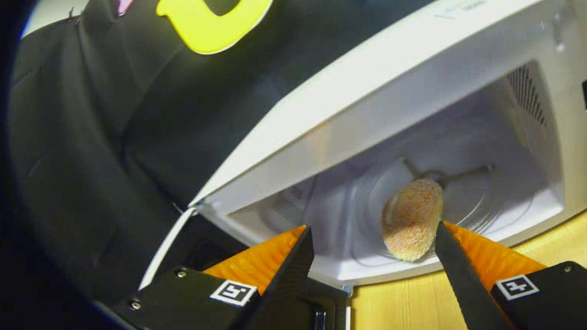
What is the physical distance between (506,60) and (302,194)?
322 millimetres

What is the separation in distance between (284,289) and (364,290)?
0.751 feet

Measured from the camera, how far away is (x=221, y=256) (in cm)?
20.6

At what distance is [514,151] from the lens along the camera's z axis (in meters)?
0.204

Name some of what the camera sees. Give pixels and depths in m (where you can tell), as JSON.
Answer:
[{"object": "open microwave", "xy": [493, 76], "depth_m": 0.076}, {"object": "food", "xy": [412, 218]}]

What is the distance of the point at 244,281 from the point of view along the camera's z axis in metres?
0.101

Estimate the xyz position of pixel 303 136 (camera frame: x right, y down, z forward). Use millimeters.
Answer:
(5, -17, 131)

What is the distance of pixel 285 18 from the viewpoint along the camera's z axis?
45.0 cm

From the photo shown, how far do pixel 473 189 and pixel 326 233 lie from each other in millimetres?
197

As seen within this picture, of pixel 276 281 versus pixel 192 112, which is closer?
pixel 276 281

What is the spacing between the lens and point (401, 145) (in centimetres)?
39.1

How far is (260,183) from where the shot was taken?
16.9cm

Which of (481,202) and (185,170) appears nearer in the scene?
(481,202)

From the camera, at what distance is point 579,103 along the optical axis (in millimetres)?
63

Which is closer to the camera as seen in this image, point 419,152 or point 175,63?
point 419,152

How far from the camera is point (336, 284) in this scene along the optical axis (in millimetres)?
258

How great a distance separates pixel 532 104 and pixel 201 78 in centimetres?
66.6

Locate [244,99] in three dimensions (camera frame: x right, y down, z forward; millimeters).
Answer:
(-127, -176, 586)
